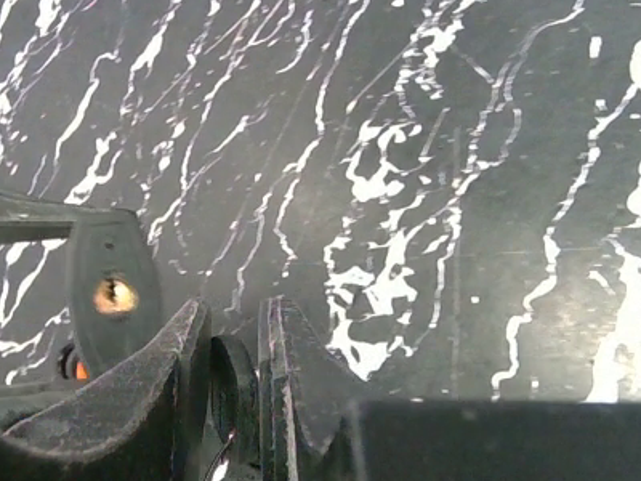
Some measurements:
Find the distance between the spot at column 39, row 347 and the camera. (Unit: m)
approx. 0.384 m

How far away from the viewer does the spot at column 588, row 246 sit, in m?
approx. 0.269 m

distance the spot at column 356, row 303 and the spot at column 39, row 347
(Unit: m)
approx. 0.214 m

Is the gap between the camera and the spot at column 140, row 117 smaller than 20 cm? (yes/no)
no

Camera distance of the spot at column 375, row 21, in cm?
approx. 34.0 cm

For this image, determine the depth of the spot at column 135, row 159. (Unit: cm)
approx. 38.9 cm

